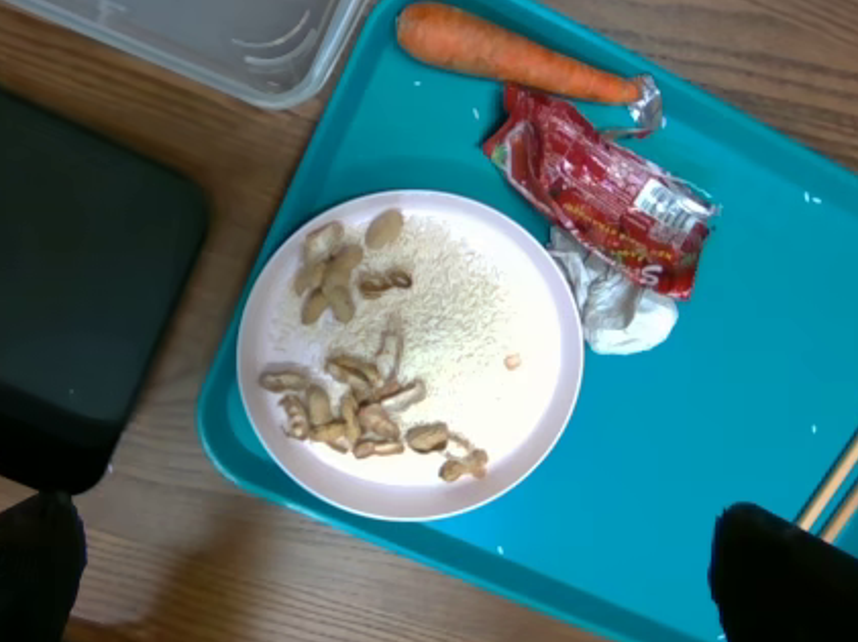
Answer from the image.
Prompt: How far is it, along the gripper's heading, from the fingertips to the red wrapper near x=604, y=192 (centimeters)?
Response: about 26.4 cm

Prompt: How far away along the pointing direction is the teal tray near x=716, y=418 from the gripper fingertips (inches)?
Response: about 9.9 in

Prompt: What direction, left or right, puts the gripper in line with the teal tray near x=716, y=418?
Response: right

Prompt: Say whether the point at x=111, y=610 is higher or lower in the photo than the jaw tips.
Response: lower

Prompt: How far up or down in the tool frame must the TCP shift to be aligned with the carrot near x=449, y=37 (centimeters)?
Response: up by 4.3 cm

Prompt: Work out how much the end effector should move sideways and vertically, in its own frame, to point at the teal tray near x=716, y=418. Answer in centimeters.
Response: right by 19.0 cm and down by 16.7 cm

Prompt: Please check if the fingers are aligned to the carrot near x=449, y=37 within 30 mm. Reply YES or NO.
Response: NO

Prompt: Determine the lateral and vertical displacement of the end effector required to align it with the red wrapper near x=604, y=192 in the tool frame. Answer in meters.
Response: right by 0.107 m and down by 0.032 m

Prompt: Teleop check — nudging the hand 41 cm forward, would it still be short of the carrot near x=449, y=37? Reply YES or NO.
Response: NO

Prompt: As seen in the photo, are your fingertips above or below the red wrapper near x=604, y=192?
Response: below

